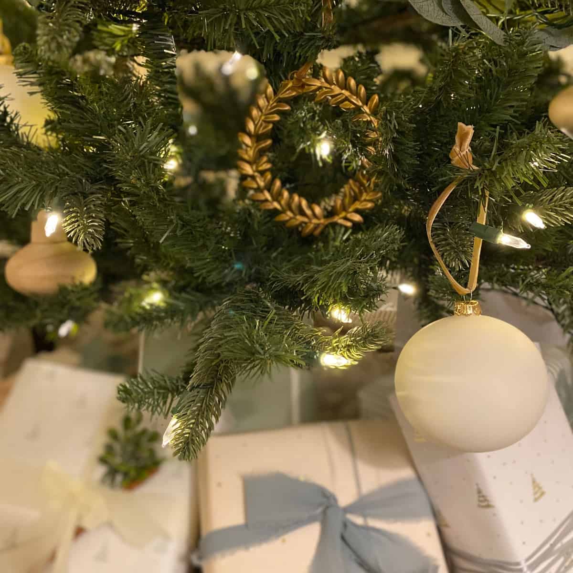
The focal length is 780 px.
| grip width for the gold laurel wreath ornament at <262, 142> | 8 cm |
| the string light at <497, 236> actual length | 3 cm |
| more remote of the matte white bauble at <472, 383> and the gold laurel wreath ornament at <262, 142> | The gold laurel wreath ornament |
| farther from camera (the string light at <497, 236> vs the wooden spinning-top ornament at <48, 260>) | The wooden spinning-top ornament |
